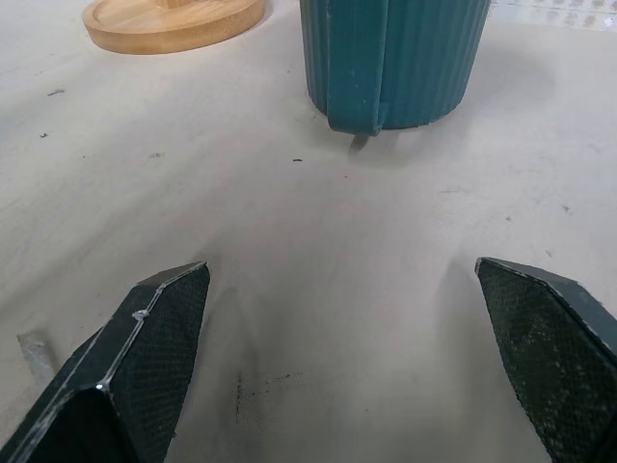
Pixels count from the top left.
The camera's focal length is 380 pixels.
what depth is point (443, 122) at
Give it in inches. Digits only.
6.2
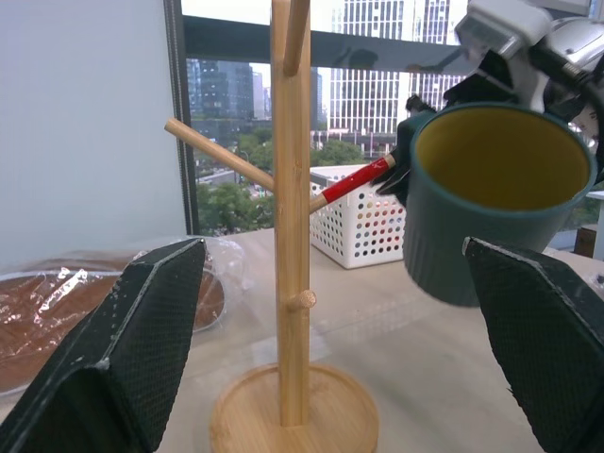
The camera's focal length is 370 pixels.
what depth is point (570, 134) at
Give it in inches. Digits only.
7.2
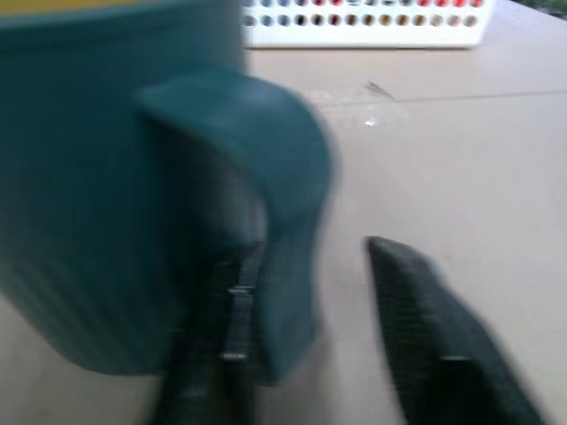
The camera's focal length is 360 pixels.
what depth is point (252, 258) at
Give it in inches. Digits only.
2.8
